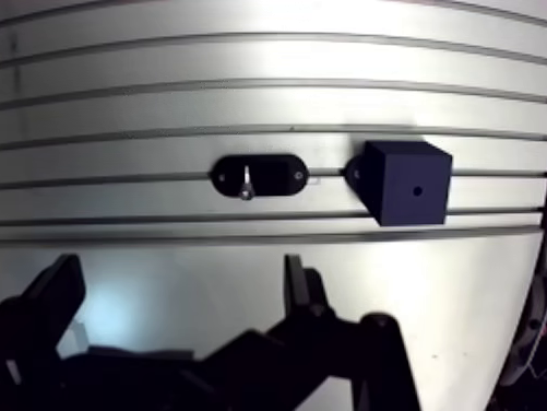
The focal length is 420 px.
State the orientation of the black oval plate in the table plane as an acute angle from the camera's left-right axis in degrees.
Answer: 0°
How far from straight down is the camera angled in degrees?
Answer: 18°
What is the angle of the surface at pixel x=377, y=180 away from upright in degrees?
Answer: 9°
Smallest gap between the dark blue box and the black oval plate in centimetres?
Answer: 5.6 cm
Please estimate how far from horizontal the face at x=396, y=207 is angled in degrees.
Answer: 2°
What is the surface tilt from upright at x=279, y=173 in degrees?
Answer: 71°
